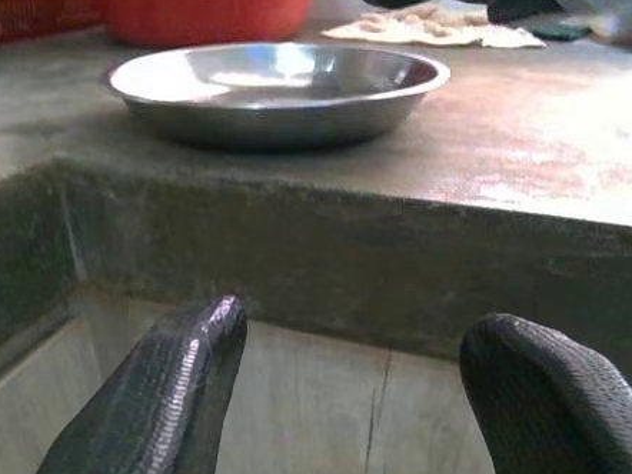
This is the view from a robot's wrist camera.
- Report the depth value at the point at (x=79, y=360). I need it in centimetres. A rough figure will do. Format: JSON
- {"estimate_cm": 32}
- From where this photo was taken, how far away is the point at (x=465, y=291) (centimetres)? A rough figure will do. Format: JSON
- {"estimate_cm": 24}
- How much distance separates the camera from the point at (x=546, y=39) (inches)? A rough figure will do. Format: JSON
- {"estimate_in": 25}
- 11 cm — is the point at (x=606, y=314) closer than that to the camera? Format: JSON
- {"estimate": false}
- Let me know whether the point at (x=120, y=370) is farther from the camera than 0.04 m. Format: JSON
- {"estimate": true}
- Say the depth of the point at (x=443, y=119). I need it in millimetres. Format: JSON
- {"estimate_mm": 343}
